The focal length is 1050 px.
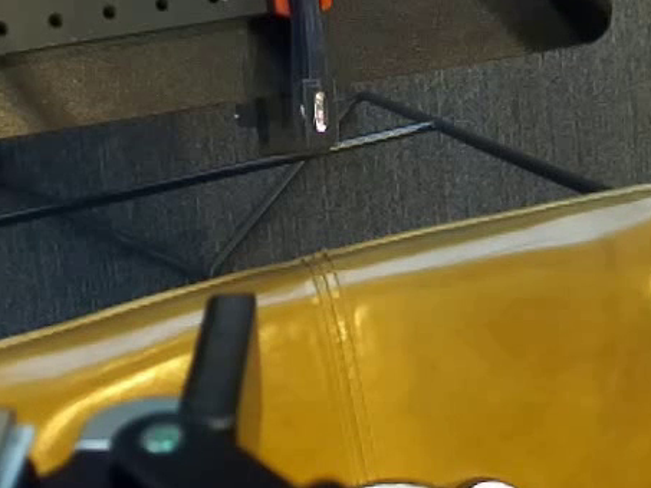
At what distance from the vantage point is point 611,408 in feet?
2.040

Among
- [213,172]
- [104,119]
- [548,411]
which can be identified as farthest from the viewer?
[213,172]

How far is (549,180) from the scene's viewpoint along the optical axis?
1444 millimetres

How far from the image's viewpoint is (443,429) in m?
0.604

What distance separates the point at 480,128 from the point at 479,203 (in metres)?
0.103

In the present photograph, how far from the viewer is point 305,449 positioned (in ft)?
1.919

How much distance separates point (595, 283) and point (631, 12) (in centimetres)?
96.3

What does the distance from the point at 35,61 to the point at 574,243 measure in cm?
31.3

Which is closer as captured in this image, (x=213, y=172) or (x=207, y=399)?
(x=207, y=399)

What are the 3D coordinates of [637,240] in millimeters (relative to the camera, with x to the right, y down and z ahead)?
(183, -2, 612)

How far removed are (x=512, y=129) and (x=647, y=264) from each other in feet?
2.806

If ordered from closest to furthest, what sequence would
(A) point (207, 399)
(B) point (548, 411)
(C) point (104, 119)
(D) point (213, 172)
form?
1. (A) point (207, 399)
2. (C) point (104, 119)
3. (B) point (548, 411)
4. (D) point (213, 172)

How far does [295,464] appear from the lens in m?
0.585

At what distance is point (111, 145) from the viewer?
1.325 metres

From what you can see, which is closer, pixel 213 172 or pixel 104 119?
pixel 104 119

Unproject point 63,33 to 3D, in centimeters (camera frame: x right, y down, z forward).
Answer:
(-12.4, -10.0, 50.2)

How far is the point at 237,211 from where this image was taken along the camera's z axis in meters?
1.373

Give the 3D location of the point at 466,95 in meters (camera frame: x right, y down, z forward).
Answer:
(0.192, -0.203, 1.426)

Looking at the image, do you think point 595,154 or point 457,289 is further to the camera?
point 595,154

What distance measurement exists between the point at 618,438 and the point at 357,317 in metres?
0.179

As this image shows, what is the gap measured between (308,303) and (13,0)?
0.219m

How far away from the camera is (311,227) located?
1400 mm

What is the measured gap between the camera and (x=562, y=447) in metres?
0.620
